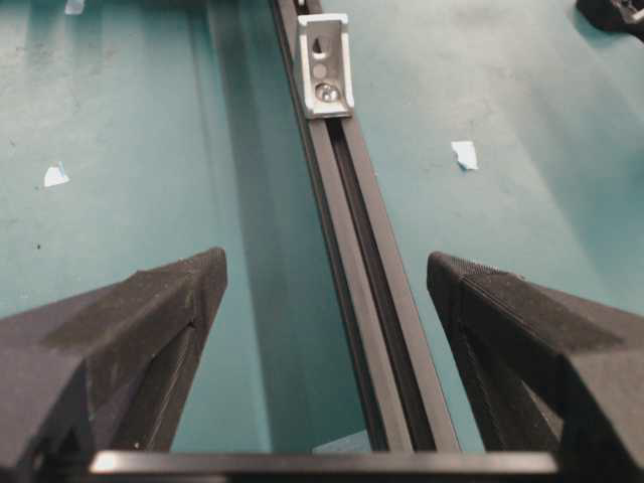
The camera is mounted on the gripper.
**From this vantage point, how far off is the point at (414, 204)?**
It's 0.272m away.

**In terms of depth, which comes first from the camera: the point at (618, 109) or the point at (160, 347)?**
The point at (160, 347) sits closer.

**Which is closest to the camera between the point at (159, 380) and the point at (326, 42)?**
Closer: the point at (159, 380)

**What distance separates the point at (87, 451) from the camera?**
The depth is 0.087m.

**The point at (180, 69) — depth?**
Close to 0.311m.

**how far is it the point at (414, 204) to the point at (159, 380)**
I get 0.164m.

